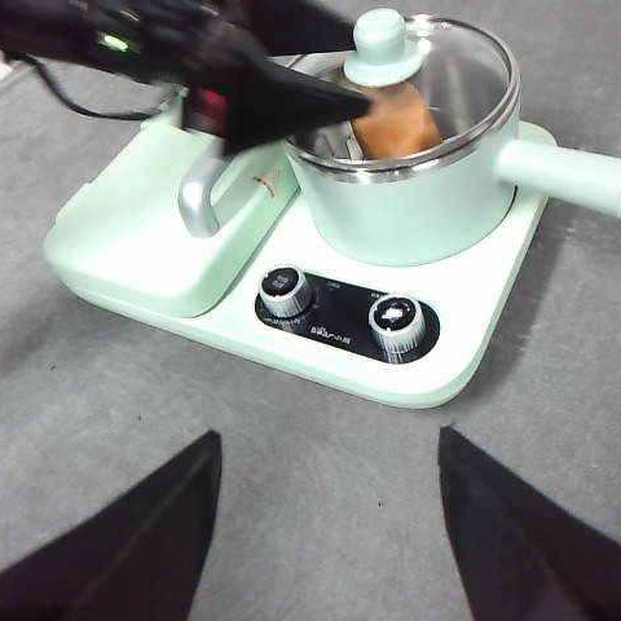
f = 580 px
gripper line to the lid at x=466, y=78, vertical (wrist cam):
7 cm up
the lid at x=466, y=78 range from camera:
40 cm
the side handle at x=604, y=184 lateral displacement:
15 cm right
